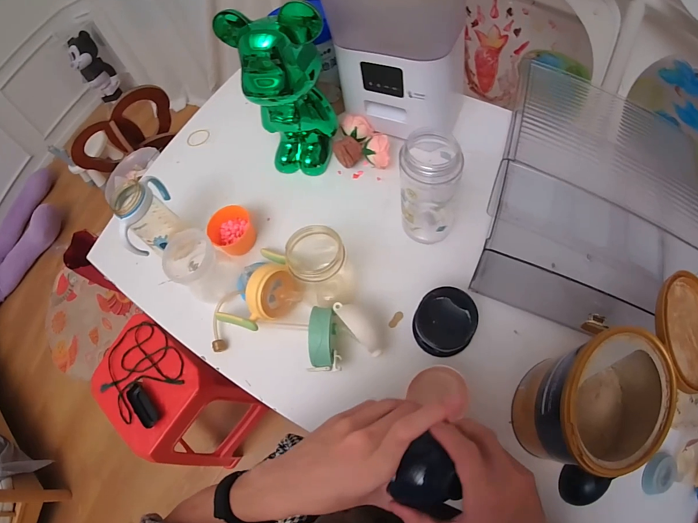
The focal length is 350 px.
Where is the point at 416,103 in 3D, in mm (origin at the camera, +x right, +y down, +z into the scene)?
(97, -216, 445)

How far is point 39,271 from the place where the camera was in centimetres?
151.6

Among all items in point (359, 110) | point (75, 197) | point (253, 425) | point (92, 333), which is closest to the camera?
point (359, 110)

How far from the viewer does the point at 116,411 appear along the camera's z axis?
2.182 feet

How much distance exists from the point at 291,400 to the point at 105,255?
16.95 inches

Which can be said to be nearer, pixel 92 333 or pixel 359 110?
pixel 359 110

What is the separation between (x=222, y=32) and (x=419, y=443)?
19.04 inches

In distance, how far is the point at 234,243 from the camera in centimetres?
47.5

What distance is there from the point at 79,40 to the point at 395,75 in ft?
8.102

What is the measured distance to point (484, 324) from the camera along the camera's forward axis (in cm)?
41.1

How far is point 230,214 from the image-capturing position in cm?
48.9

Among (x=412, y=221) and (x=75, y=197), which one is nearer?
(x=412, y=221)

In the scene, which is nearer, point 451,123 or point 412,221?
point 412,221

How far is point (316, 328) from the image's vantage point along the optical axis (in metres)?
0.368

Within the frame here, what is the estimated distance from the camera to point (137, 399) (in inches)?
26.10

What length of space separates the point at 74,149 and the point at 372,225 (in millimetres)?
1129

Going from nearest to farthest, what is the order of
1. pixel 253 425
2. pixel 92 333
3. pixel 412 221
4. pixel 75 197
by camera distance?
pixel 412 221
pixel 253 425
pixel 92 333
pixel 75 197

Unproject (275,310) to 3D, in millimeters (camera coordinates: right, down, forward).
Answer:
(-88, 59, 418)

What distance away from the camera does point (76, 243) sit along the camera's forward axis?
3.786 feet

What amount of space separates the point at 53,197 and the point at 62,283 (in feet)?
2.511

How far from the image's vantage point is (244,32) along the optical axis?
1.147 ft

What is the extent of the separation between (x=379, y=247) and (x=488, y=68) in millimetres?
499

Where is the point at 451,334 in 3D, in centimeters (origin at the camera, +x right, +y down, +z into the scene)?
(12.0, 8.4, 39.4)
